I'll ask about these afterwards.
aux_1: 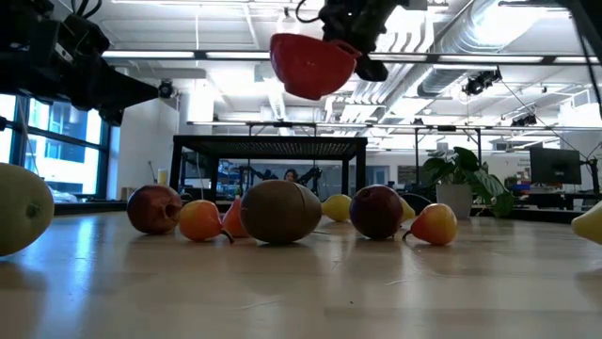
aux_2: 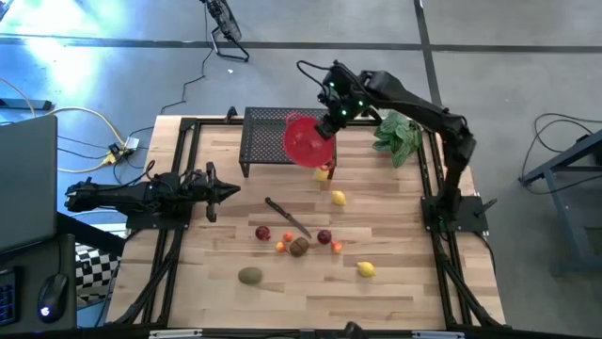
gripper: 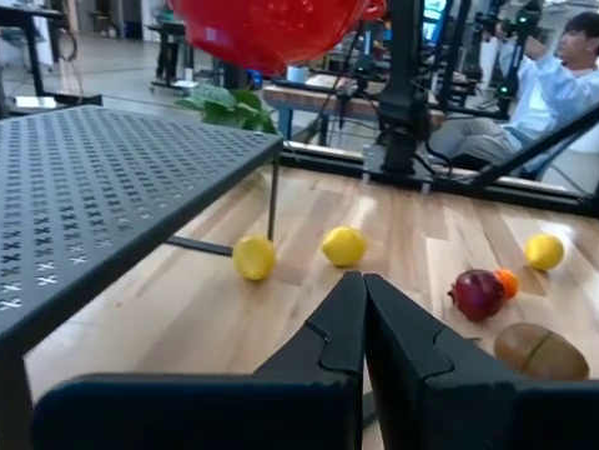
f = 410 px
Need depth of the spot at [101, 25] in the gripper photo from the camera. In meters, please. ~4.623 meters
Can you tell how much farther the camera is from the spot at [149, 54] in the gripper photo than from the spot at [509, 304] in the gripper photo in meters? ~4.545 meters
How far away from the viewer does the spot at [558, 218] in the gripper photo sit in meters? ~0.655 meters
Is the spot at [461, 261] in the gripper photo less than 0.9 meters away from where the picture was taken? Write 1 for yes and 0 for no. 1
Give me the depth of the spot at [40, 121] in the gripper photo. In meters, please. ~0.367 meters
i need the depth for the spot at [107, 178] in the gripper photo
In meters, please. ~0.262 meters
